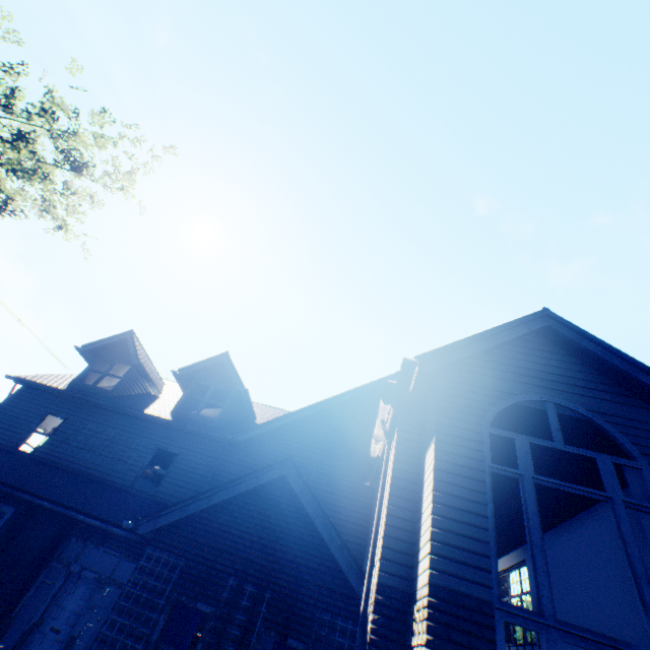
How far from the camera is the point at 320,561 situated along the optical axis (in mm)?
7332

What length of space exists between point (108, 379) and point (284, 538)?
1293 centimetres

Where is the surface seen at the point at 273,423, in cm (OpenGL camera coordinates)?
(-190, -363, -1202)

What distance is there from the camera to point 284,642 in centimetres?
637

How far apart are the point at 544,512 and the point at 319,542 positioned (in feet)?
20.2

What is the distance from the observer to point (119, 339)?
15148 millimetres

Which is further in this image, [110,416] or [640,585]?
[110,416]

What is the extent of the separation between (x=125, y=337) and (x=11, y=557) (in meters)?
8.45

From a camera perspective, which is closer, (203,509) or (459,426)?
(459,426)

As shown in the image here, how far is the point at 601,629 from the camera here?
6914 millimetres

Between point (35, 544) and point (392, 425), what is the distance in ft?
36.8

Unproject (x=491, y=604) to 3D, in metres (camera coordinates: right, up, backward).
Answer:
(2.05, -3.46, -4.02)

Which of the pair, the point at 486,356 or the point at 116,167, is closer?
the point at 486,356

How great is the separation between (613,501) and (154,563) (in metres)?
8.93

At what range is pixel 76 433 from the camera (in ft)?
39.9

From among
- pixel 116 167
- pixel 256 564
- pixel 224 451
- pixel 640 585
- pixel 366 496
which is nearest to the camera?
pixel 640 585

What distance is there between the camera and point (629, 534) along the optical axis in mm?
4539

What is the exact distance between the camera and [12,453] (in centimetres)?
1151

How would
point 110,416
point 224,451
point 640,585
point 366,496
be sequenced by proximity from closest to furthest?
point 640,585, point 366,496, point 224,451, point 110,416

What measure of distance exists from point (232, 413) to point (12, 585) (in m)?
7.52

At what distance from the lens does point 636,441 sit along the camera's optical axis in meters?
5.52

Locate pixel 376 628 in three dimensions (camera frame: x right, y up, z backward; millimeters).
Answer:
(743, -4394, -4711)

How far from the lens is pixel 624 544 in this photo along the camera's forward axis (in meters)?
4.50
